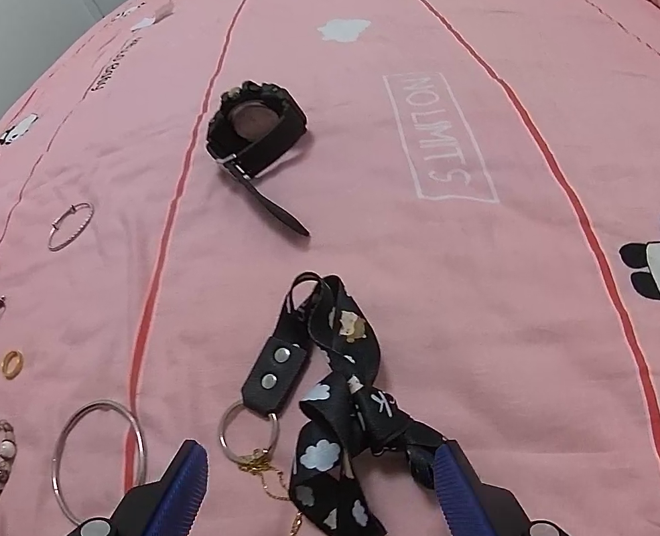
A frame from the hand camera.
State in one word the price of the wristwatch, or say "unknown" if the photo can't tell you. Unknown
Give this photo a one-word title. Accessories
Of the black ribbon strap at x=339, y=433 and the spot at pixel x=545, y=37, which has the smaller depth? The black ribbon strap at x=339, y=433.
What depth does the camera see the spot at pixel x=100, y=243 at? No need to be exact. 276mm.
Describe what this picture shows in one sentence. A black watch, a black patterned strap with a metal key ring, and several pieces of jewelry lie on a pink printed fabric, with two dark gripper fingers at the bottom edge.
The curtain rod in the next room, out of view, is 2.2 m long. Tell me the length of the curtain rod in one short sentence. The curtain rod is 2.2 m long.
